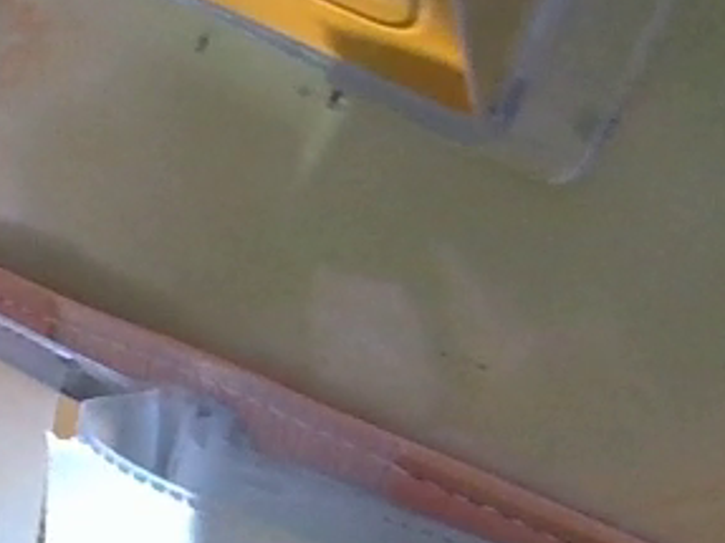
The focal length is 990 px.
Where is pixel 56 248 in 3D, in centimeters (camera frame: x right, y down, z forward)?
(-3.8, -0.3, 11.8)

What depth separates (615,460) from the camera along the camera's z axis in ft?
0.307

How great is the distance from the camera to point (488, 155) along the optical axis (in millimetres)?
94

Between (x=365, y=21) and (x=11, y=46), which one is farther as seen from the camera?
(x=11, y=46)

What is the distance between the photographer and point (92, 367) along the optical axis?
118 millimetres

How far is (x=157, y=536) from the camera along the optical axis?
10.6 cm

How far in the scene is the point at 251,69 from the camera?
10.3cm

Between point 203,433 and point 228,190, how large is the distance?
0.027m

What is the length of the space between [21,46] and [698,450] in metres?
0.087

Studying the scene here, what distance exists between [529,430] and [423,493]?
0.045 ft

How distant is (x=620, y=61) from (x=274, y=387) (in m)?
0.049

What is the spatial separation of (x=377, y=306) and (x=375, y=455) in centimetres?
1.6

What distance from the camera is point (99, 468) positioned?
108 mm

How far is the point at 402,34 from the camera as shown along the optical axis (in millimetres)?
83

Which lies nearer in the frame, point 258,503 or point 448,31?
point 448,31

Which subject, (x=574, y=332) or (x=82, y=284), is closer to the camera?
(x=574, y=332)

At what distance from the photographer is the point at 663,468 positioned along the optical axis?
0.301 ft

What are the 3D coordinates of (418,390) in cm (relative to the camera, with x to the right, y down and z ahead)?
(0.5, 1.2, 10.1)

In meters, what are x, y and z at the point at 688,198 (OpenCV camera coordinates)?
(0.028, -0.006, 0.087)

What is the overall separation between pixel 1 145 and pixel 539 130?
0.067 m

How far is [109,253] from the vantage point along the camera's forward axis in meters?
0.115
